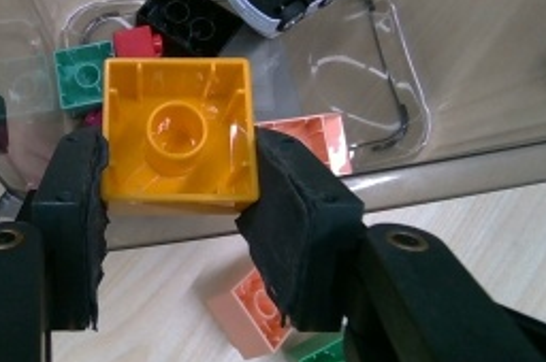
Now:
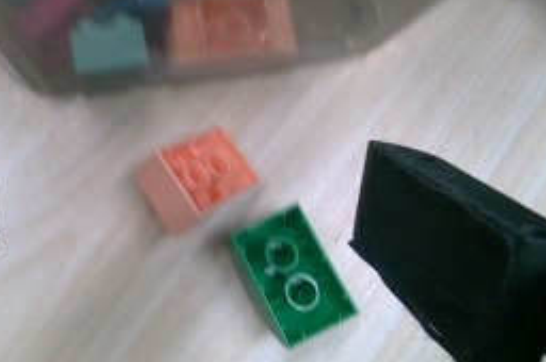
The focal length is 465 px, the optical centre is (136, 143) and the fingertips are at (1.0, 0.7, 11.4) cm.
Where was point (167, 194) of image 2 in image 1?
[236, 319]
